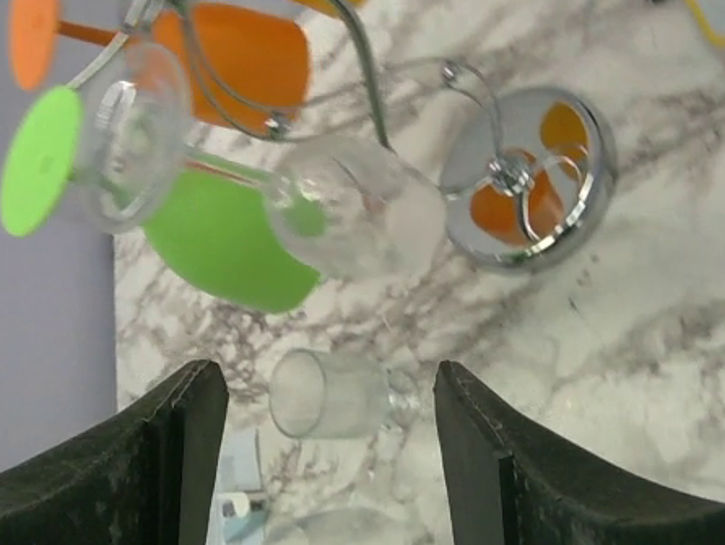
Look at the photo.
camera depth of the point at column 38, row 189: 29.6 centimeters.
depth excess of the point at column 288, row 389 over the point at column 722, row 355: 9.9 centimeters.
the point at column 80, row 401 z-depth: 94.0 centimeters.
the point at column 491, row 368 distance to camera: 49.7 centimeters.
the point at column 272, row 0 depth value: 75.8 centimeters.
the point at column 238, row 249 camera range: 37.2 centimeters.
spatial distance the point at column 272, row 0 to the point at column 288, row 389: 49.5 centimeters.
